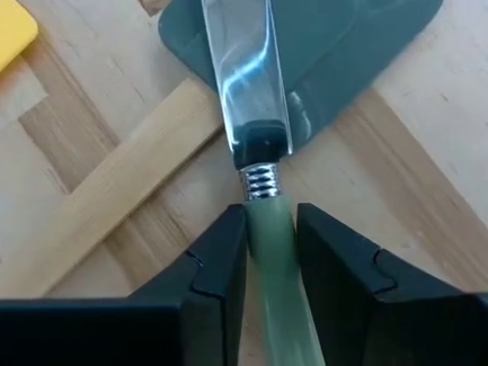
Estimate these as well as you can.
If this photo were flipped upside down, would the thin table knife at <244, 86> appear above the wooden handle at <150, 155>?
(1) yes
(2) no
2
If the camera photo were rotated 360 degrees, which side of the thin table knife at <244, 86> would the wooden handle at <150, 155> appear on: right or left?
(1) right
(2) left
2
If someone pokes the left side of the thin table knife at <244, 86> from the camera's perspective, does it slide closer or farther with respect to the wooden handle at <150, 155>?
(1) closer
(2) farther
2
